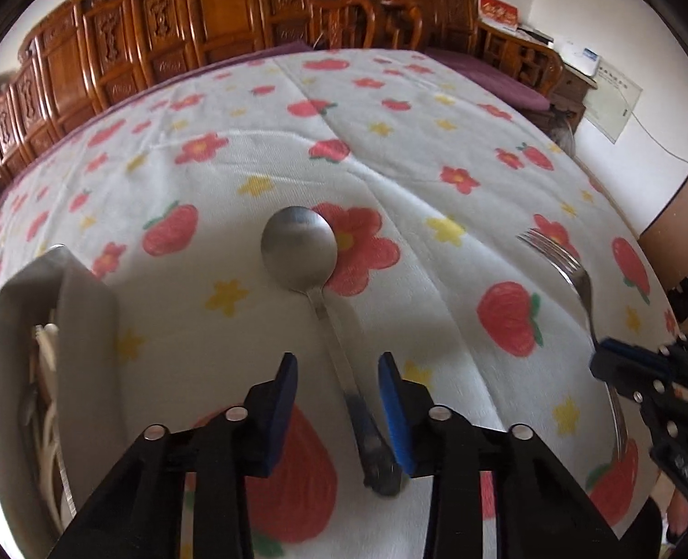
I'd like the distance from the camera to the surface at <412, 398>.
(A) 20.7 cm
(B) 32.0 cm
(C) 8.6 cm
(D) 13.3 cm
C
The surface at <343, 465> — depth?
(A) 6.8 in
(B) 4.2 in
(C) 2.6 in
B
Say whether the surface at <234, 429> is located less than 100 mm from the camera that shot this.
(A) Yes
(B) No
A
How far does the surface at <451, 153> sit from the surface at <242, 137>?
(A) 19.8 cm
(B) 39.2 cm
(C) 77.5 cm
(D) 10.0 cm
A
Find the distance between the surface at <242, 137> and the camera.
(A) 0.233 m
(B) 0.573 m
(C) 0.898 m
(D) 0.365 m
A
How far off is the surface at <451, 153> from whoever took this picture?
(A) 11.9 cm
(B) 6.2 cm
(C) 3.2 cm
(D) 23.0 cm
D
